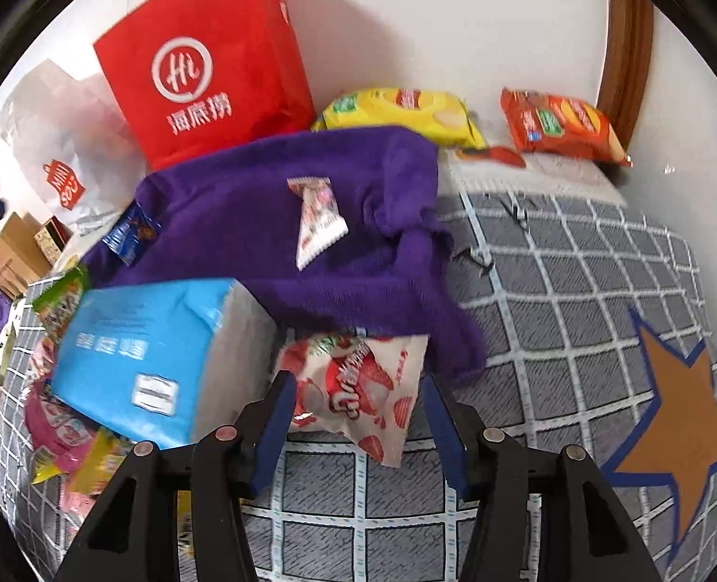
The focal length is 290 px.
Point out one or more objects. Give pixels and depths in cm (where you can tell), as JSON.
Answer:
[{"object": "red-and-white strawberry snack bag", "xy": [358, 389], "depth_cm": 12.9}, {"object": "orange chip bag", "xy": [562, 123], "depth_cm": 25.7}, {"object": "brown star", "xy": [676, 421]}, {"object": "blue tissue pack", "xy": [156, 354], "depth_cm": 10.6}, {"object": "yellow chip bag", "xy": [401, 111], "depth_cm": 27.9}, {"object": "grey checked cover", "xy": [566, 289], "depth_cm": 16.1}]

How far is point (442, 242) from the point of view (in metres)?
0.16

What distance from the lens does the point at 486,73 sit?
295mm

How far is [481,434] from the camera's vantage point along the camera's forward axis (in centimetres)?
7.0

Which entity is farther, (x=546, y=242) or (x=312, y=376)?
(x=546, y=242)

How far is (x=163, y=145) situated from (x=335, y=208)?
29.9 cm

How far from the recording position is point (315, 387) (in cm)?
12.7

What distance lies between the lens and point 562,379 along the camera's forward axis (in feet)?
0.42

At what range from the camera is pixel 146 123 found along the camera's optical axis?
10.07 inches

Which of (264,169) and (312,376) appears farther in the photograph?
(264,169)

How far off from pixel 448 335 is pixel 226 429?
0.354 feet

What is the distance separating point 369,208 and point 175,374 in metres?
0.17

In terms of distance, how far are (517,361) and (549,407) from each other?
3.2cm

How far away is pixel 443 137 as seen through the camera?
0.27 metres

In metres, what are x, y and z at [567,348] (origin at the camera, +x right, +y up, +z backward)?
(0.123, -0.033, -0.138)

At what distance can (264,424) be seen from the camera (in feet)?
0.25

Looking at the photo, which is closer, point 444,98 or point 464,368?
point 464,368

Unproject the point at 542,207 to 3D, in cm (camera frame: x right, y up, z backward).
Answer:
(15.4, 7.2, -20.4)
